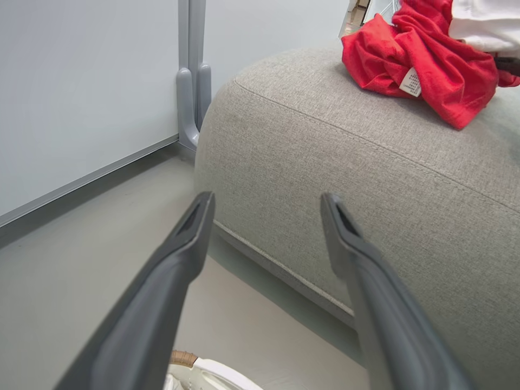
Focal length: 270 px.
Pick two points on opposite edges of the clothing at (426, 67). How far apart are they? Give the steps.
True span ≈ 14.0 cm
Opposite edges: (389, 24), (472, 118)
Span in the image = √((472 - 389)² + (118 - 24)²) = 125 px
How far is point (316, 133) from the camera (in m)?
0.291
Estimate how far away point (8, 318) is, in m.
0.361
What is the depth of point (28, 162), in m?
0.398
